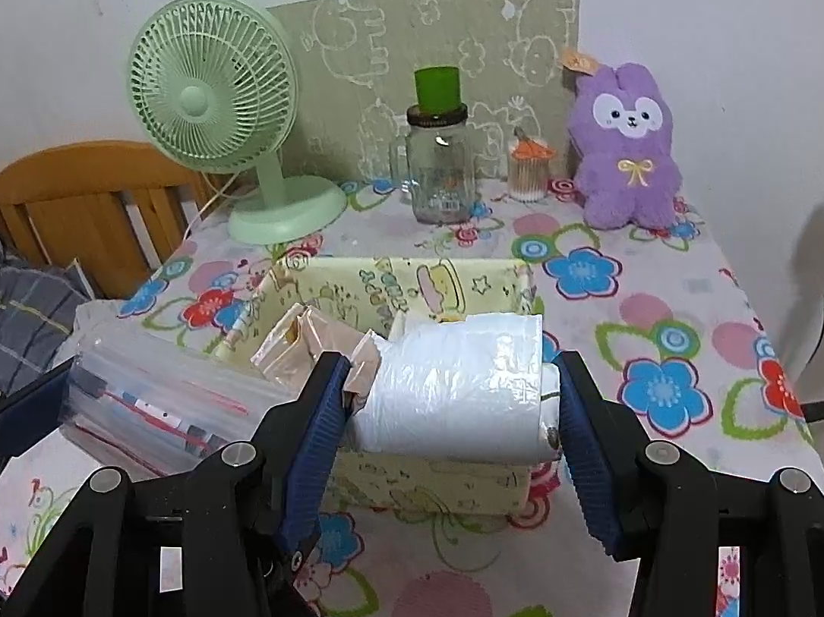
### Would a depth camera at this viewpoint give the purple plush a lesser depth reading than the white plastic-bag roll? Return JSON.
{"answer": "no"}

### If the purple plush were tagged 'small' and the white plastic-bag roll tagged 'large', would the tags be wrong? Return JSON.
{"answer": "yes"}

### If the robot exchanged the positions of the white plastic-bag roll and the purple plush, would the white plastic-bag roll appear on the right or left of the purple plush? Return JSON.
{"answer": "right"}

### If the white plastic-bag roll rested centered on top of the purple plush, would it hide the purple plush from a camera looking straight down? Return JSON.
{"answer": "no"}

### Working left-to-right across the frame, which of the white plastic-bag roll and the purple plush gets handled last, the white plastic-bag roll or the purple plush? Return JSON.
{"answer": "the purple plush"}

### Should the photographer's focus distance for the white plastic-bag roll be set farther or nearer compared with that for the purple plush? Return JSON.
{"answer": "nearer"}

